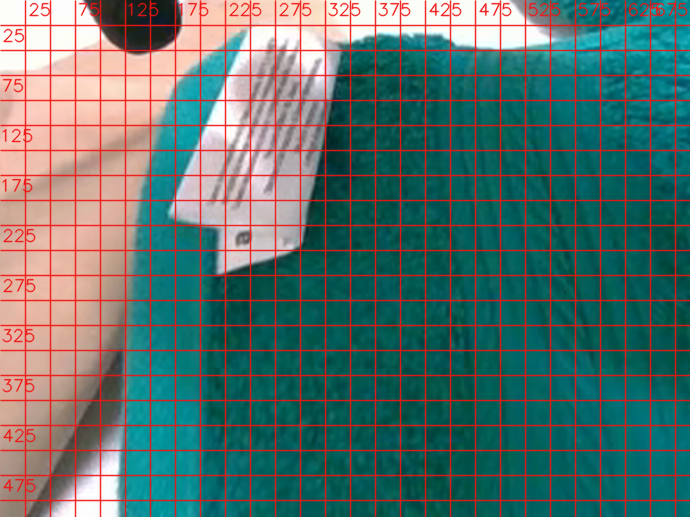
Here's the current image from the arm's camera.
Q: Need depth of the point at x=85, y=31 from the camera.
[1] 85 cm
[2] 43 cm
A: 2
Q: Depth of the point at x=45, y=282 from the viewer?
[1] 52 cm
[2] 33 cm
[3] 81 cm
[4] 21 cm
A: 4
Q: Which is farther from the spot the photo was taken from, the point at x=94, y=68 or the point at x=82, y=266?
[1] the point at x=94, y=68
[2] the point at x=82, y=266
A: 1
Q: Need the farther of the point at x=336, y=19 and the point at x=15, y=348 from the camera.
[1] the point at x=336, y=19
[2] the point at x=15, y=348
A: 1
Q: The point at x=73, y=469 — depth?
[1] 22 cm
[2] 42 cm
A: 1
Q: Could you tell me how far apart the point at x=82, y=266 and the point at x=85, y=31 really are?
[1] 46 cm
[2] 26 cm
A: 2
